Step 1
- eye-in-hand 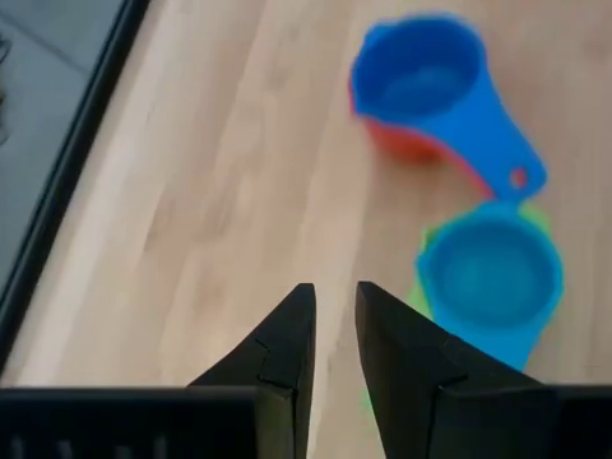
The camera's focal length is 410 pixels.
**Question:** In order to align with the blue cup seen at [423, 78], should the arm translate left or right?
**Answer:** right

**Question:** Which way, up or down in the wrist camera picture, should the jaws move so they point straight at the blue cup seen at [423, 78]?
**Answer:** up

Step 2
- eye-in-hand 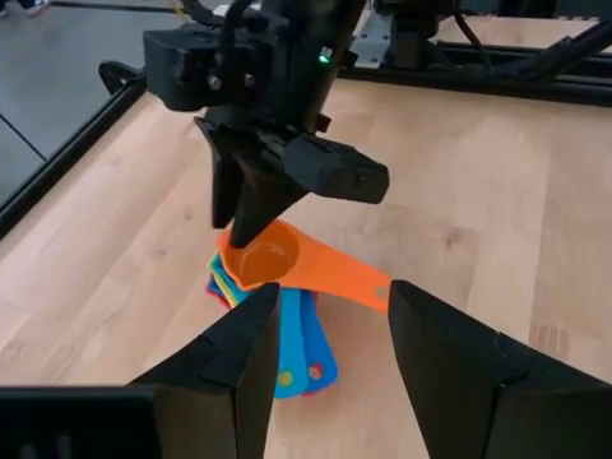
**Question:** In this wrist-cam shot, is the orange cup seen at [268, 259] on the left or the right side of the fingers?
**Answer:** left

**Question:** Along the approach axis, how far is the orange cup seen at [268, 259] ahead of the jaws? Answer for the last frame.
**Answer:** around 193 millimeters

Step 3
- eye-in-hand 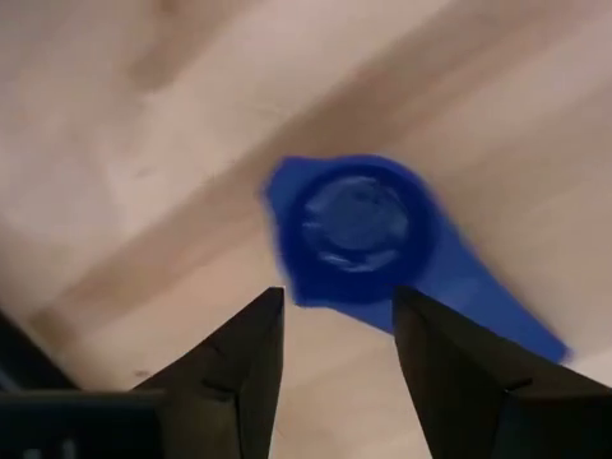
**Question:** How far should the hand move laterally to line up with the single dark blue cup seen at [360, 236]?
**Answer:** 10 millimeters right

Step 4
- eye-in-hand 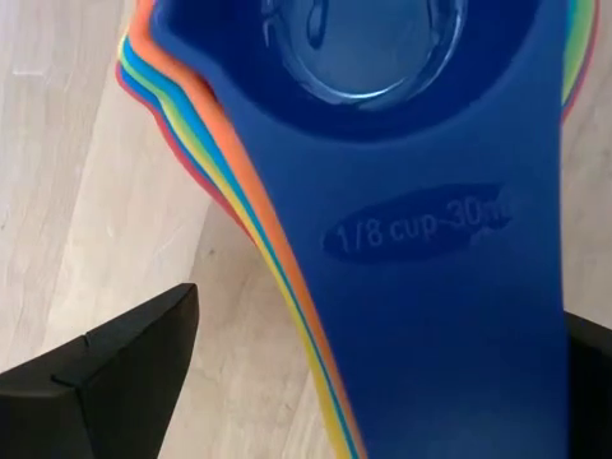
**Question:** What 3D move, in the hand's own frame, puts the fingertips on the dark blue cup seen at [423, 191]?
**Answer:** 8 millimeters right / 40 millimeters up / 37 millimeters back

